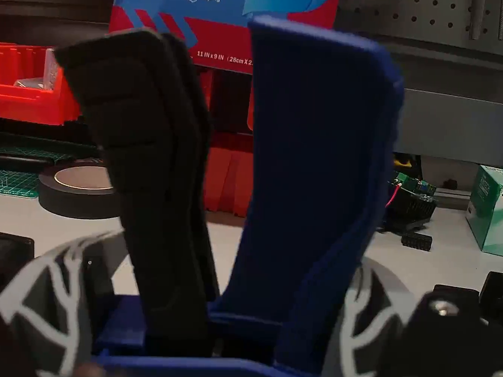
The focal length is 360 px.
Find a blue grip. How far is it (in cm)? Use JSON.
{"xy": [328, 212], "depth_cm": 8.3}
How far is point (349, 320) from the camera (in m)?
0.08
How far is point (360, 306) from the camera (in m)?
0.08
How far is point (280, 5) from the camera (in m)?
0.28
